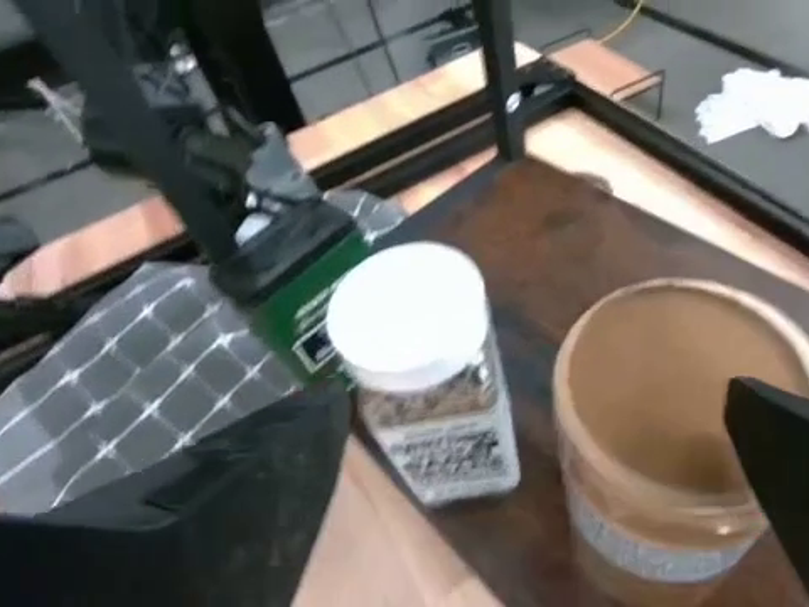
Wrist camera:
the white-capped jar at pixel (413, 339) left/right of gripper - Left
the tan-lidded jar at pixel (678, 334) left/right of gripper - Right
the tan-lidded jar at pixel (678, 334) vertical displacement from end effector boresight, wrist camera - 4 millimetres up
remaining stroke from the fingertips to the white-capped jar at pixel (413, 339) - 39 millimetres
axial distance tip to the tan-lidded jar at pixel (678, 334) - 24 millimetres
